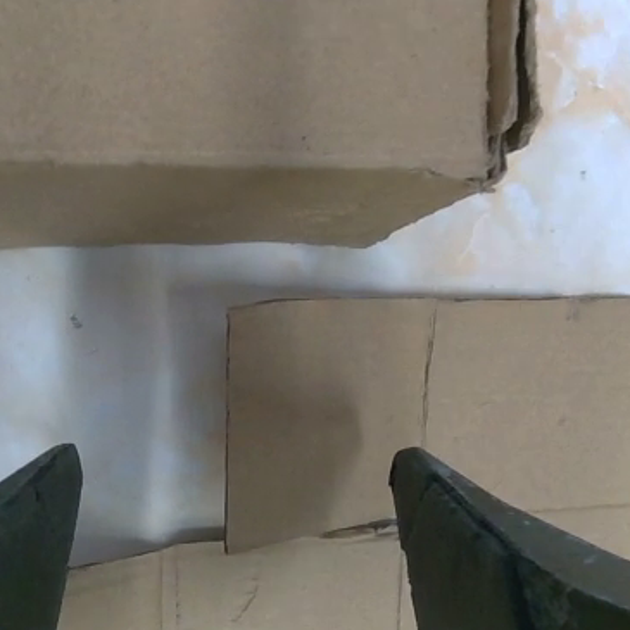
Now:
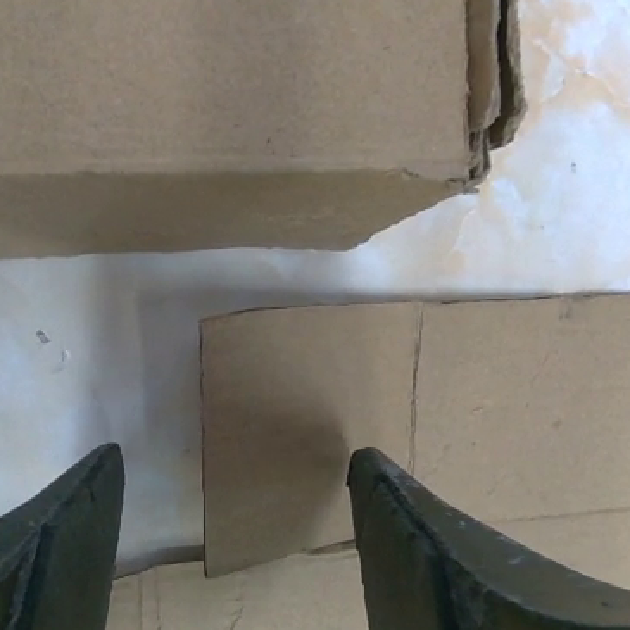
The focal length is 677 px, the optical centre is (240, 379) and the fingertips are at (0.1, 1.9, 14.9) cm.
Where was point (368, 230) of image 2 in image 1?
[387, 228]
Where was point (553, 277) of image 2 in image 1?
[561, 279]
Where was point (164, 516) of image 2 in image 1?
[188, 496]
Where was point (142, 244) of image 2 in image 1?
[176, 236]
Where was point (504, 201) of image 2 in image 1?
[517, 205]
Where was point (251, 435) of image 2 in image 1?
[272, 421]
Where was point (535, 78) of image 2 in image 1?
[549, 89]
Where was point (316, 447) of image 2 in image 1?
[332, 434]
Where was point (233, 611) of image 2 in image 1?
[249, 590]
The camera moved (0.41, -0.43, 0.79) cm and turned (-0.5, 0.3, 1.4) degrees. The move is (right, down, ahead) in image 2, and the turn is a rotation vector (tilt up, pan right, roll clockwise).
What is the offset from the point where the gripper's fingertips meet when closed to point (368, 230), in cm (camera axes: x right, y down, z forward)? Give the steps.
Same point in image 1: (387, 228)
Lens distortion: small
Corrected for the turn = (387, 228) rotated by (0.5, -0.3, -1.4) degrees = (380, 218)
Parallax in x = 380 − 368 = 12 px
Pixels from centre = 380 − 240 = 140 px
Depth = (focal length × move right − pixels from centre × move ahead) / parallax = (677 × 0.41 − 140 × 0.79) / 12 = (277.57 − 110.6) / 12 = 166.97 / 12 = 13.9 cm
Right of the camera = (x − centre x) × depth / focal length = (368 − 240) × 13.9 / 677 = 2.6 cm
Down from the camera = (y − centre y) × depth / focal length = (230 − 379) × 13.9 / 677 = -3.1 cm
From the fingertips = (right, down, depth) − fingertips = (2.6, -3.1, 13.9) − (0.1, 1.9, 14.9) = (2.5, -5.0, -1.0) cm
Would the fingertips close on that exact spot? no
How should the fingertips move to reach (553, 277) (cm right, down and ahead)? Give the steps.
Same point in image 1: (561, 279)
Lens distortion: small
Corrected for the turn = (561, 279) rotated by (0.5, -0.3, -1.4) degrees = (555, 265)
Parallax in y = 265 − 277 = -12 px
Pixels from centre = 265 − 379 = -114 px
Depth = (focal length × move down − pixels from centre × move ahead) / parallax = (677 × (-0.43) − (-114) × 0.79) / (-12) = (-291.11 − (-90.06)) / (-12) = -201.05 / (-12) = 16.8 cm
Right of the camera = (x − centre x) × depth / focal length = (553 − 240) × 16.8 / 677 = 7.8 cm
Down from the camera = (y − centre y) × depth / focal length = (277 − 379) × 16.8 / 677 = -2.5 cm
From the fingertips = (right, down, depth) − fingertips = (7.8, -2.5, 16.8) − (0.1, 1.9, 14.9) = (7.7, -4.4, 1.9) cm
Would the fingertips close on that exact spot? no
